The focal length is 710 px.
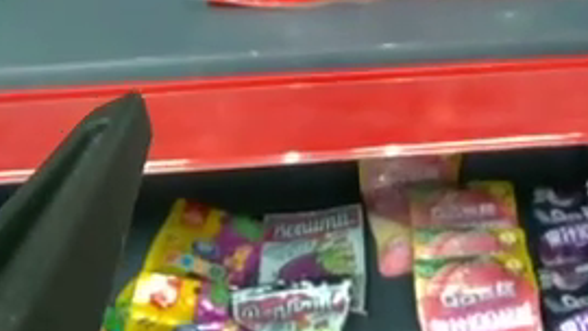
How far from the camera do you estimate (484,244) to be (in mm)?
703

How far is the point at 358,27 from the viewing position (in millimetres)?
327

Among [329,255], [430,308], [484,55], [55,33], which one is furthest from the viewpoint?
[329,255]

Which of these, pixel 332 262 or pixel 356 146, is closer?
pixel 356 146

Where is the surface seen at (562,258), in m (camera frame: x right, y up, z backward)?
(0.274, -0.095, -0.707)

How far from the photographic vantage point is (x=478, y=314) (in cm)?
65.5

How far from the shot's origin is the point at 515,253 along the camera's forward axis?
692 mm

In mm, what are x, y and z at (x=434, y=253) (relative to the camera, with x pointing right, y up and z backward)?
(139, -88, -699)

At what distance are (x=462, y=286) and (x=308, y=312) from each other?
14.7 centimetres

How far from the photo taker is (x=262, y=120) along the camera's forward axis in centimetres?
31.7

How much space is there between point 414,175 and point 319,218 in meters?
0.115

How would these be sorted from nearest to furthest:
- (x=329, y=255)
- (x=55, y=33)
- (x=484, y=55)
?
(x=484, y=55)
(x=55, y=33)
(x=329, y=255)

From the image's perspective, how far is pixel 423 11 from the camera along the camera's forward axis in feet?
1.089

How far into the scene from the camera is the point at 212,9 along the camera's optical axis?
1.141ft

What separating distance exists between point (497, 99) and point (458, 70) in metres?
0.022

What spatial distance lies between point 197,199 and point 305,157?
49.1cm

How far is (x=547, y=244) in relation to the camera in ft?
2.361

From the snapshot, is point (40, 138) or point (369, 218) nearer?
point (40, 138)

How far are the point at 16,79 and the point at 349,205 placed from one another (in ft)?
1.627

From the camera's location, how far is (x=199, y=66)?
0.317 meters

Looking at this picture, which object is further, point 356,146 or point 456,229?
point 456,229

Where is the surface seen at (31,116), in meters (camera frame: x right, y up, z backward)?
(-0.112, 0.021, -0.326)

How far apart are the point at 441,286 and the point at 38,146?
440 mm
